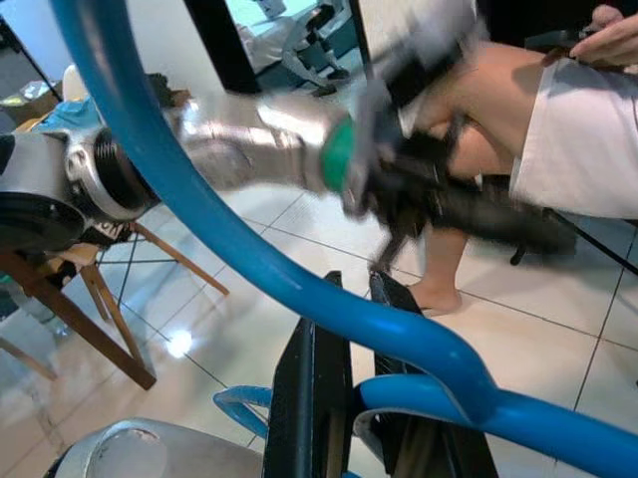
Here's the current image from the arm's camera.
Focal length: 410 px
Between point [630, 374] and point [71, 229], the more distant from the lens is point [630, 374].
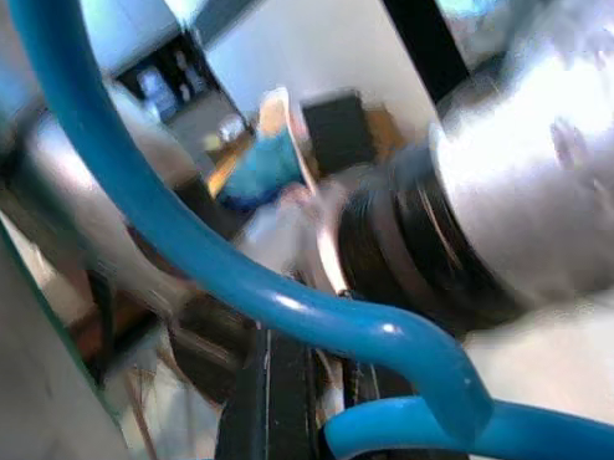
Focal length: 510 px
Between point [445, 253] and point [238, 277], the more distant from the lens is point [445, 253].
